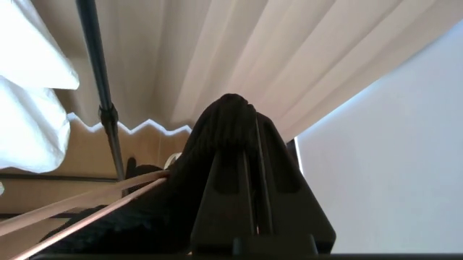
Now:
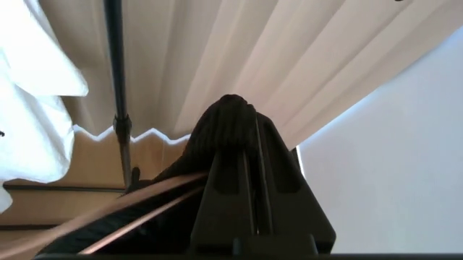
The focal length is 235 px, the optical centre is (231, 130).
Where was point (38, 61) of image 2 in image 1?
[24, 52]
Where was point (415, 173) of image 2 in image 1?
[409, 169]
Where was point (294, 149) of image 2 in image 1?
[291, 141]
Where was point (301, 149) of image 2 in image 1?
[298, 142]
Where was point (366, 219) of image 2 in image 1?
[359, 213]
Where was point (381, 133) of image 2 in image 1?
[377, 128]
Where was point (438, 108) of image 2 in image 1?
[434, 105]
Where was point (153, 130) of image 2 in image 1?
[149, 121]
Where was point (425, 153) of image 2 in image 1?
[420, 150]
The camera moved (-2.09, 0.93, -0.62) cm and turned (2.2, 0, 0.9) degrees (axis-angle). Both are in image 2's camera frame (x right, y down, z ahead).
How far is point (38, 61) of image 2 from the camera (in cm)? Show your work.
In image 1: (24, 52)
Lens distortion: too large to triangulate
Depth by eye ≈ 44.5 cm
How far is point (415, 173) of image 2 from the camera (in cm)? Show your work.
In image 1: (409, 169)
Lens distortion: small
Without the rotation = (409, 169) rotated by (-2.2, 0, -0.9) degrees = (411, 176)
Parallax in x = 411 - 415 = -4 px, too small to triangulate
Depth by eye ≈ 85.5 cm
